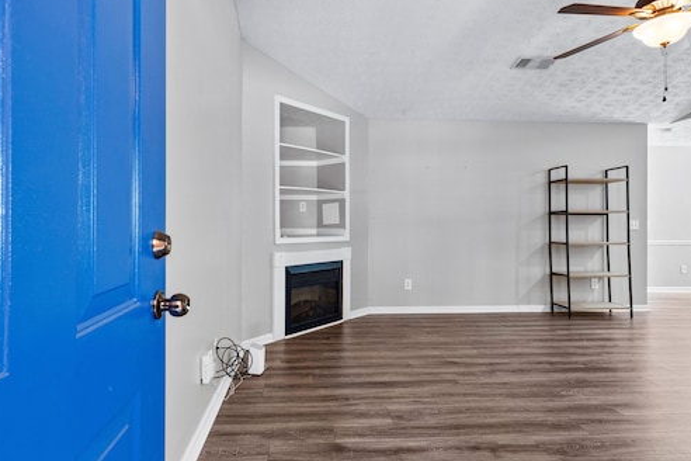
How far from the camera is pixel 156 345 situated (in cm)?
87

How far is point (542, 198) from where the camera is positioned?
5526 mm

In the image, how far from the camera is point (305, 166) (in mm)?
4352

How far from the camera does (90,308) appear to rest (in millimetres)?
588

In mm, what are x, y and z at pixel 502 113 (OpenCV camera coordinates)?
(1907, -1445, 5243)

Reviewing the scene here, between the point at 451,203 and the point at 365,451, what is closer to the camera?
the point at 365,451

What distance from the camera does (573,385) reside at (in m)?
2.96

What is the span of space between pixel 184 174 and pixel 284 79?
8.39 ft

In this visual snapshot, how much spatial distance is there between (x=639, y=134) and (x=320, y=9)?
4.66 m

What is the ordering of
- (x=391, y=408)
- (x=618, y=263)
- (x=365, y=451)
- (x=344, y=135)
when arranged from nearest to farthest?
(x=365, y=451) → (x=391, y=408) → (x=344, y=135) → (x=618, y=263)

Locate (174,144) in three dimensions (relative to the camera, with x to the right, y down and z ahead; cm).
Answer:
(-65, -33, 155)

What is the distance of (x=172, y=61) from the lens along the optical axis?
1.51 meters

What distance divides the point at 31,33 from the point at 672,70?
5.59m

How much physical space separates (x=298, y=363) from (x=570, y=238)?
4.09m

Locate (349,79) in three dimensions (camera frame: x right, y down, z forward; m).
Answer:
(0.03, -1.56, 4.28)

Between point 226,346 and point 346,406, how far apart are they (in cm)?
83

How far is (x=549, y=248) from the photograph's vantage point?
5.46 m

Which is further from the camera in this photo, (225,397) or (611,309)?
(611,309)

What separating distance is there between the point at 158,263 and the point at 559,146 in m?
5.75

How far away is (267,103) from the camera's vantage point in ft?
12.3

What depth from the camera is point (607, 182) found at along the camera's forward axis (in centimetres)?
532

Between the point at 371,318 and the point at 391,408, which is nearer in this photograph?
the point at 391,408

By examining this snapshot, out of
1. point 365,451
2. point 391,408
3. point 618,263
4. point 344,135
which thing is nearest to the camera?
point 365,451
